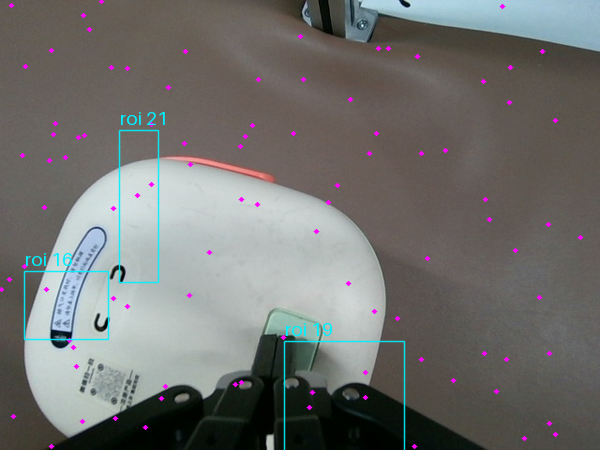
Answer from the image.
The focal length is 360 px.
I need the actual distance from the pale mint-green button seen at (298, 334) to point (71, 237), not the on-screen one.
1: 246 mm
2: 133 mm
2: 133 mm

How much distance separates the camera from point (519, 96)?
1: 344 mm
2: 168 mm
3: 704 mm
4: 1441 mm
1: 344 mm

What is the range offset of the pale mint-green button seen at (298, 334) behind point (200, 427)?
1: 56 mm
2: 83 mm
2: 83 mm

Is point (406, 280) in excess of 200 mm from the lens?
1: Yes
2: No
1: Yes

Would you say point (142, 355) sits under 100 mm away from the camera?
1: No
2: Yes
1: No

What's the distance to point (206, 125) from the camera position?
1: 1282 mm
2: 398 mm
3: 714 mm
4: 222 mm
2: 398 mm

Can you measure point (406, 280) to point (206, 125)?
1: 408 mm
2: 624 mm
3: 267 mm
3: 267 mm

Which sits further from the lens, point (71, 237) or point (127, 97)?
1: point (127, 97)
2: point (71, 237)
1: point (127, 97)

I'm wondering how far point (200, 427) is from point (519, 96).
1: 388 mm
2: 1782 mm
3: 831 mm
1: 388 mm

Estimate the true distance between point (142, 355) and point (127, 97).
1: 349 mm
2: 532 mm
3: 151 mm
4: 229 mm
1: 349 mm

